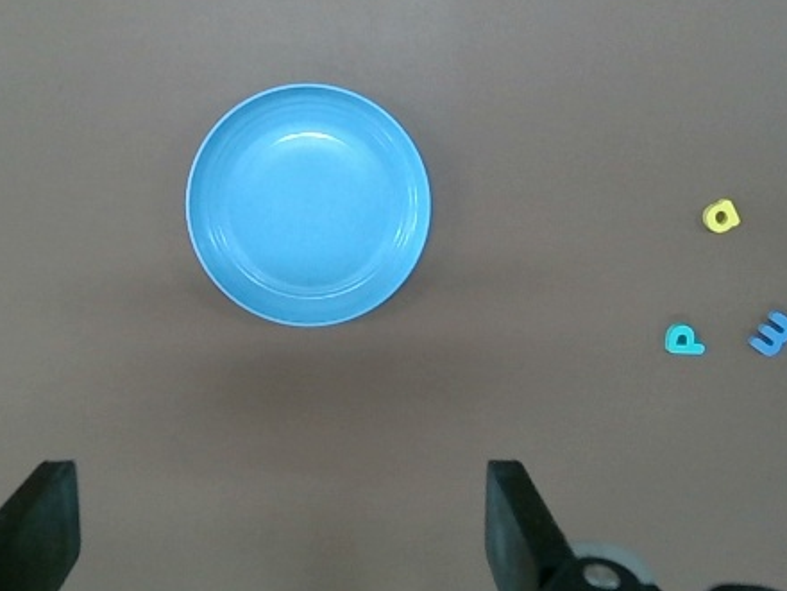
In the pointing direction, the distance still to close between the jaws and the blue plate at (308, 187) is 16 inches.
